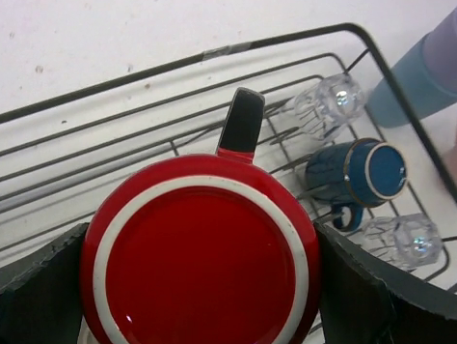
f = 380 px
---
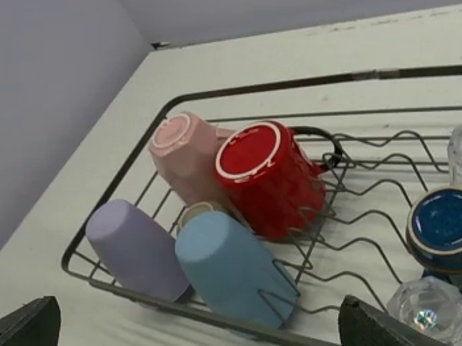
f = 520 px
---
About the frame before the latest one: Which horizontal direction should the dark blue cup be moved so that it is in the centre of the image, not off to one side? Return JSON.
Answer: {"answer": "left"}
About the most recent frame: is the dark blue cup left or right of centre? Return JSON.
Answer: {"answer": "right"}
